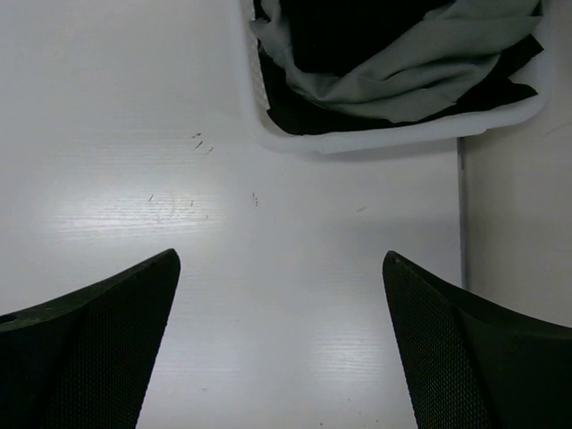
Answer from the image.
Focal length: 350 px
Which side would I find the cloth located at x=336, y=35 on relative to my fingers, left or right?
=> right
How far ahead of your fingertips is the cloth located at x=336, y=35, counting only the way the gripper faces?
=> around 8.6 inches
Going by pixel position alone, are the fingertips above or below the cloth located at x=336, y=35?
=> below
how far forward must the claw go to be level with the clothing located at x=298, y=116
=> around 7.0 inches
